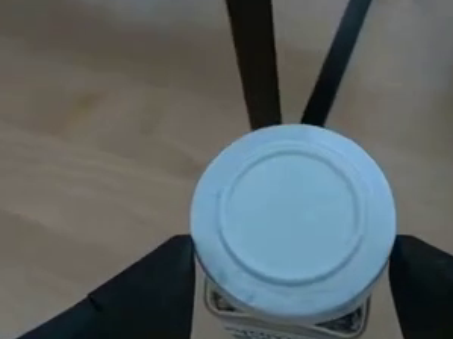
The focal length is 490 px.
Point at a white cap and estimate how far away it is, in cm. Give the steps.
Position in the image: (294, 221)
Endpoints: (191, 223), (394, 223)
Size in the image = 394 - 191 = 203 px
Physical size ~ 4.4 cm
Distance = focal length * physical size / size in the image = 490 * 4.4 / 203 = 10.6 cm
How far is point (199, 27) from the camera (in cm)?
27.5
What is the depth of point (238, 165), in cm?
11.1
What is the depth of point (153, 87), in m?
0.260
